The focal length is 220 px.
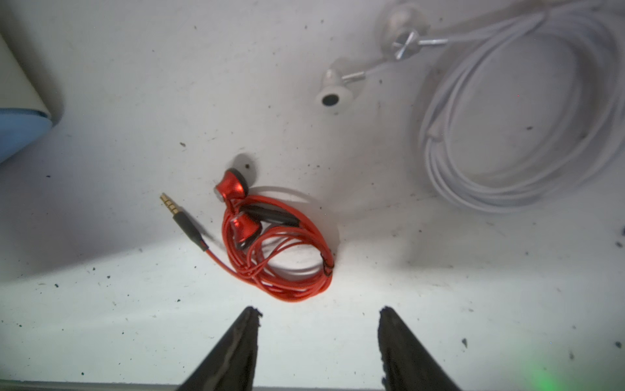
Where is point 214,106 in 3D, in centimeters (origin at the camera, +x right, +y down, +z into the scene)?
(-4.8, -4.0, 10.6)

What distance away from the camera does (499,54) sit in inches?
3.04

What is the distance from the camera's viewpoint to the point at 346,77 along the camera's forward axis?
0.09 metres

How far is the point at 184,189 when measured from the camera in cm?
12.6

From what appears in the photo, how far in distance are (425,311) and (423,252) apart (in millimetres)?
35

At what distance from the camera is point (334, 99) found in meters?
0.08

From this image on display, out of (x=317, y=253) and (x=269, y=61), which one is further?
(x=317, y=253)

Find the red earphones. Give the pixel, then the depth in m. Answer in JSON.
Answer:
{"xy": [277, 251], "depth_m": 0.120}

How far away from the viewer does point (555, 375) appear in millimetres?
115

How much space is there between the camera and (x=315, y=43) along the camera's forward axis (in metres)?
0.09

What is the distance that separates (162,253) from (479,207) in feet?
0.60

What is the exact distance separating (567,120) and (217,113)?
0.467ft

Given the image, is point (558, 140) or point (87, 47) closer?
point (558, 140)

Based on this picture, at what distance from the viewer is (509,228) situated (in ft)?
0.32

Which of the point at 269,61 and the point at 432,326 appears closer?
the point at 269,61

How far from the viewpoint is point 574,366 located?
0.11 m

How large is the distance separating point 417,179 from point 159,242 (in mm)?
158

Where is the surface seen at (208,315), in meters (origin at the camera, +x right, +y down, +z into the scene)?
(-0.076, 0.082, 0.158)
